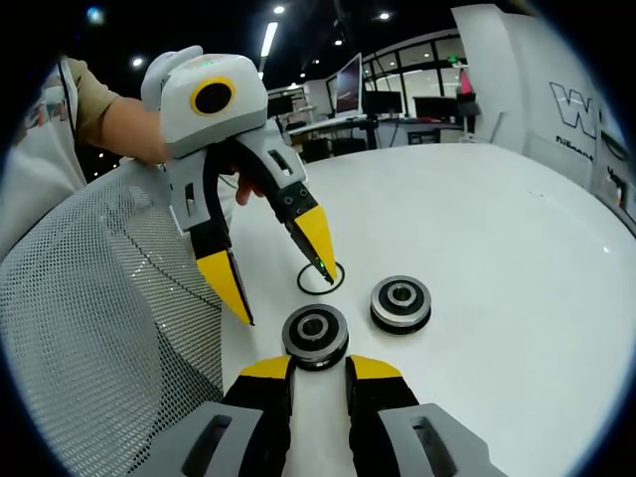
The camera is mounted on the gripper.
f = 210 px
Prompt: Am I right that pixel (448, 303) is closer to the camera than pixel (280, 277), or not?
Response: Yes.

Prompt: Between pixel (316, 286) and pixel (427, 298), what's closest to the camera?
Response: From the camera's viewpoint, the closer of pixel (316, 286) and pixel (427, 298) is pixel (427, 298).

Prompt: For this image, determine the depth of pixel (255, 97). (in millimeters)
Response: The camera's distance to pixel (255, 97) comes out to 106 millimetres.

